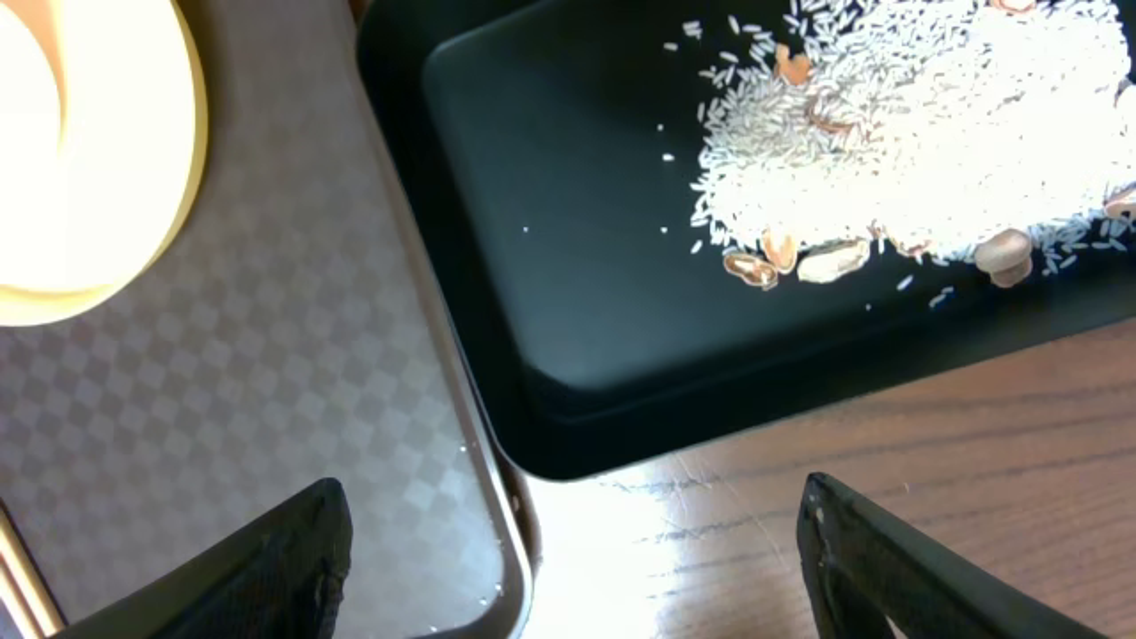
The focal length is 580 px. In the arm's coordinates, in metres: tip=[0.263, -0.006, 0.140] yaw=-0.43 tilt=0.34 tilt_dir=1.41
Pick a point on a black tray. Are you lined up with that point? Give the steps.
Black tray: pixel (636, 355)
Where the gripper would land: (597, 363)
Offset right in the image ~ 0.016 m
Offset up in the image ~ 0.004 m
Image right, in the arm's axes = (cos(yaw), sin(yaw)) = (cos(-0.43), sin(-0.43)) = (0.909, -0.417)
Image up, in the arm's axes = (-sin(yaw), cos(yaw)) = (0.417, 0.909)
Move = offset right * image right + offset up * image up = 0.016 * (0.909, -0.417) + 0.004 * (0.417, 0.909) = (0.016, -0.003) m
Goal = tip + move = (0.263, -0.006) + (0.016, -0.003) = (0.279, -0.009) m
Length of the move = sqrt(0.016**2 + (-0.003)**2) = 0.016 m
Lined up (within 0.02 m)? 0.016 < 0.02, so yes
